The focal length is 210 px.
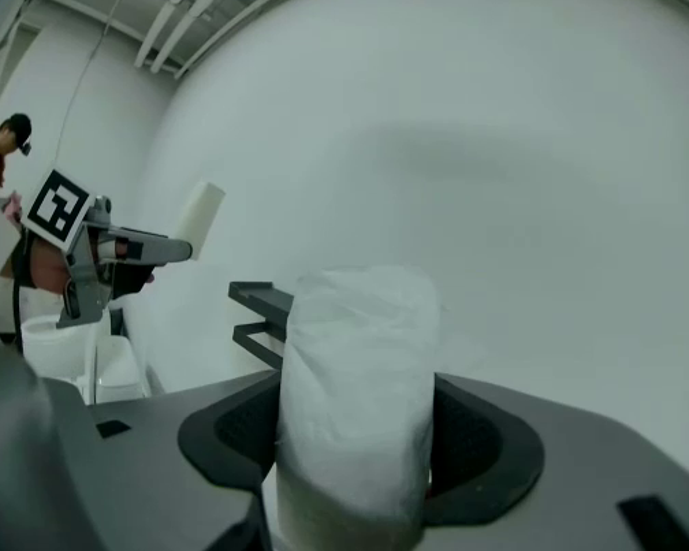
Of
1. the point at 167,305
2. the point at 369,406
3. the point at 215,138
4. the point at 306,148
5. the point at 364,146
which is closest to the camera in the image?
the point at 369,406

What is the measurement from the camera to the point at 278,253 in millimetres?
353

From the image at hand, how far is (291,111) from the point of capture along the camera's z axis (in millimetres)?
361

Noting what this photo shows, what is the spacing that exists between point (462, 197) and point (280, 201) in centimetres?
29.6

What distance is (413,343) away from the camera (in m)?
0.09

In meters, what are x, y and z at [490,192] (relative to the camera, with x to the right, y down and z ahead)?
(0.173, -0.099, 0.202)

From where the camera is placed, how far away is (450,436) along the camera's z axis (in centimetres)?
7.2

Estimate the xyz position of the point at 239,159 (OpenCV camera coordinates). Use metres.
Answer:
(-0.257, -0.280, 0.432)

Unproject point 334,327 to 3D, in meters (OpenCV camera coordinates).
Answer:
(-0.005, 0.024, 0.092)

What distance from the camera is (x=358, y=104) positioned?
11.32 inches

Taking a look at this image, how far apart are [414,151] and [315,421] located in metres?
0.31

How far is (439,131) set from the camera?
228mm

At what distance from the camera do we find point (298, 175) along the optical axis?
0.34m

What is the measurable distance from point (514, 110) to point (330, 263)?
1.132 feet

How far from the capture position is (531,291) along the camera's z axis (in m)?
0.18

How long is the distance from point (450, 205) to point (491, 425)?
0.772 ft

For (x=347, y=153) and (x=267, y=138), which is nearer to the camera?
(x=347, y=153)

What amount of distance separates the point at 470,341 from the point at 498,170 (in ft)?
0.69

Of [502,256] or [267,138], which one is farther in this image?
[267,138]

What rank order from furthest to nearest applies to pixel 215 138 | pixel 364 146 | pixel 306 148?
pixel 215 138, pixel 306 148, pixel 364 146

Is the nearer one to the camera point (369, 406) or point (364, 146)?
point (369, 406)

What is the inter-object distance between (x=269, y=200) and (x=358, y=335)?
36.0 centimetres

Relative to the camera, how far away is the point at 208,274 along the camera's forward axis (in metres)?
0.47
